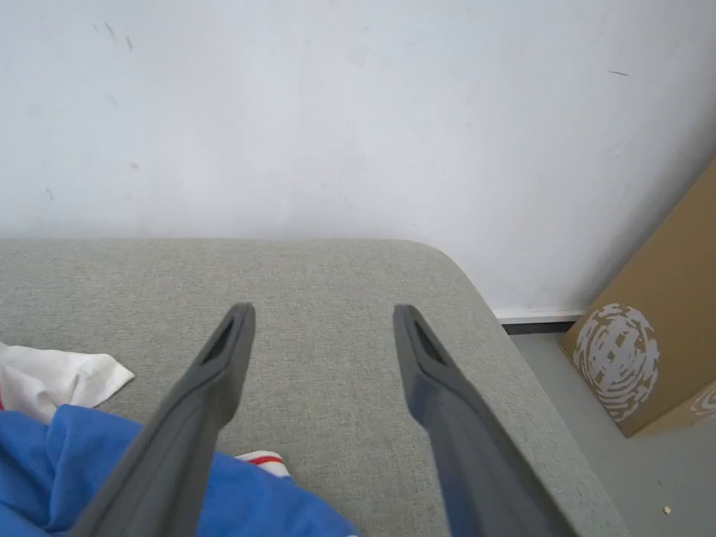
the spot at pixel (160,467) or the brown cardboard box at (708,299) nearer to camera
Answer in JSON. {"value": "spot at pixel (160,467)"}
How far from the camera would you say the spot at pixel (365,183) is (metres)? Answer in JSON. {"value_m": 0.565}
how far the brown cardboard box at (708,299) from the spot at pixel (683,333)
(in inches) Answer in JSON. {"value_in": 2.8}
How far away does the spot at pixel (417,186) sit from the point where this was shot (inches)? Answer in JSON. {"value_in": 23.1}
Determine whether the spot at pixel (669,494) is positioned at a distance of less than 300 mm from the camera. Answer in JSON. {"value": false}
